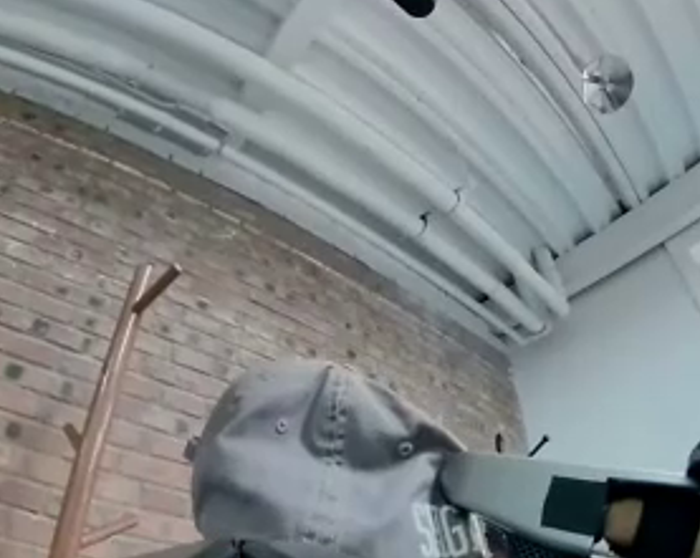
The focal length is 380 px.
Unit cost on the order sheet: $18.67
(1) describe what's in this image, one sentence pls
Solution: A grey cap sits at the bottom of a tilted, upward-looking view of a room with a brick wall, a wooden peg stand and white pipes running along a ribbed ceiling.
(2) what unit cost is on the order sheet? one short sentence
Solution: The unit cost is $18.67.
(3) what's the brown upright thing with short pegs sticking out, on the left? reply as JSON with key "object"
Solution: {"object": "wooden coat stand"}
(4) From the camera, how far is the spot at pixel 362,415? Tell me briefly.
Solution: Somewhere near 0.174 m.
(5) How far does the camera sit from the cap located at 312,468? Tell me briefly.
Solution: It's about 0.147 m away.
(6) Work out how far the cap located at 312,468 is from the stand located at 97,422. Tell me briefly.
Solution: Looks like 0.370 m.
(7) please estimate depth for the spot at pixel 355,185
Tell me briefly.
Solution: Roughly 1.392 m.
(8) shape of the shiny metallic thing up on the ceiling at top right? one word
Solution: Round
